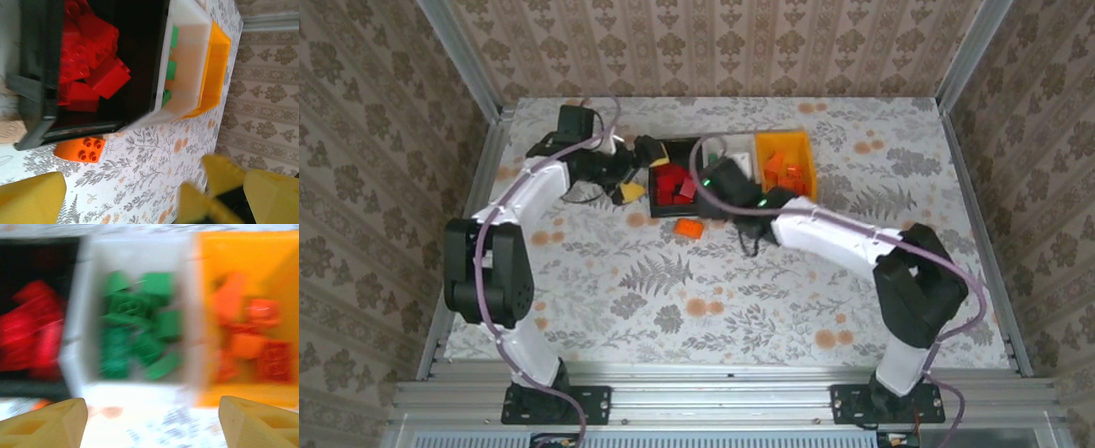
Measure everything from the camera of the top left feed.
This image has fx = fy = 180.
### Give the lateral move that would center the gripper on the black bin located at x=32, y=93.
left: 8.0 cm

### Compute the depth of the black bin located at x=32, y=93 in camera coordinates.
11.9 cm

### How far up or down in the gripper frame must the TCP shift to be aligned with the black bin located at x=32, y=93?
up: 3.1 cm

